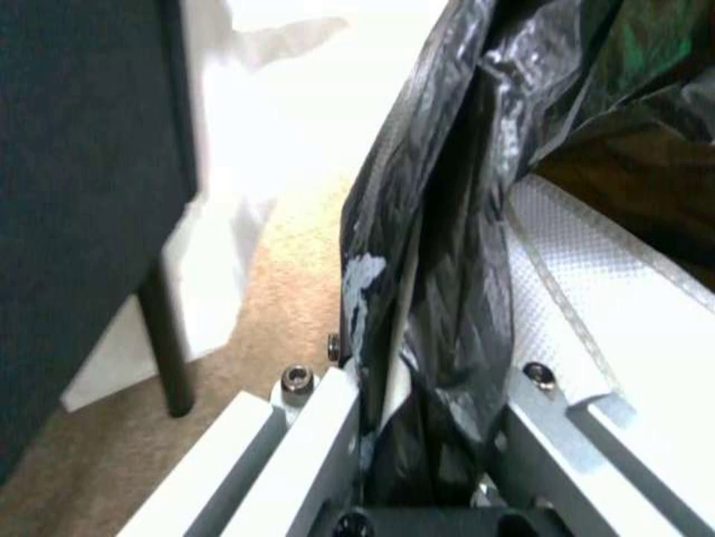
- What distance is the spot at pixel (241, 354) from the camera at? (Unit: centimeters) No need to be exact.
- 39 centimeters
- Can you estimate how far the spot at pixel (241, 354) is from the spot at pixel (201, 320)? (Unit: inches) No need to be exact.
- 4 inches
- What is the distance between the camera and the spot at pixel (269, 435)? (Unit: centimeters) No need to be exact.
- 8 centimeters
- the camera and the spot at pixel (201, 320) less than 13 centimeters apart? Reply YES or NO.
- NO
